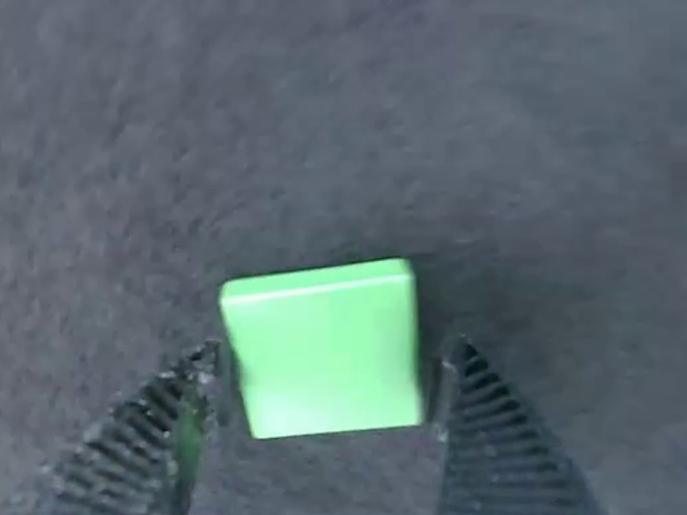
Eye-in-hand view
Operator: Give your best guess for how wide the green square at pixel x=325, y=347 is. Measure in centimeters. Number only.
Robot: 3.6
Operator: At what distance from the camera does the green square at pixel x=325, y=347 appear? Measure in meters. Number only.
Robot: 0.118
